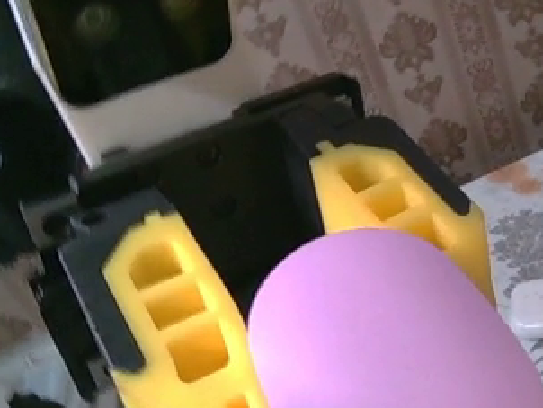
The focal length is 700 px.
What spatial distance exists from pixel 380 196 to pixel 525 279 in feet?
1.675

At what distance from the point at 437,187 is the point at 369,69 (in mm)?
641

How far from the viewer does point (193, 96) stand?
6.96 inches

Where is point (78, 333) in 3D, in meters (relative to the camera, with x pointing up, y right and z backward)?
(-0.031, -0.046, -0.178)

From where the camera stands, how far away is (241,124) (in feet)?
0.589

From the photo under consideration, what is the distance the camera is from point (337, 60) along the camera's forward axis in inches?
30.17

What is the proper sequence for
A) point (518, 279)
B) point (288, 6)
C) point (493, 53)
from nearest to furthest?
point (518, 279) → point (288, 6) → point (493, 53)

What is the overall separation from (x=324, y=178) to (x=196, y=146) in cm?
3.4

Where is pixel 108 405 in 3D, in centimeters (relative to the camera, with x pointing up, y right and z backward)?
(-18.9, -15.1, -69.0)

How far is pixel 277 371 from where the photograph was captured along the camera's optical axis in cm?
12.0

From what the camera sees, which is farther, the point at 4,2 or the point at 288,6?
the point at 288,6

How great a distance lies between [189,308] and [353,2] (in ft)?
2.123

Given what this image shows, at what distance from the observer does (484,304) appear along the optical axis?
0.410 feet

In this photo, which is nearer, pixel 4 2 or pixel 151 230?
pixel 151 230

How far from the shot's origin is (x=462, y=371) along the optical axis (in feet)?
0.361

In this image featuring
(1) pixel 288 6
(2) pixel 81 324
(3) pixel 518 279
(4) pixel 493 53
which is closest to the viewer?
(2) pixel 81 324

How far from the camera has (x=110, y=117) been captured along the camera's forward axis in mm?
173

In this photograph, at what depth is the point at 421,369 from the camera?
0.362 feet

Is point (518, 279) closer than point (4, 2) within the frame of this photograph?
No

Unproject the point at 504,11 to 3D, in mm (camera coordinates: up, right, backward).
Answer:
(219, 264, -763)

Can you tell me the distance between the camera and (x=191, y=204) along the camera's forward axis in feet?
0.593

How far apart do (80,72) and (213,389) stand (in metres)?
0.073
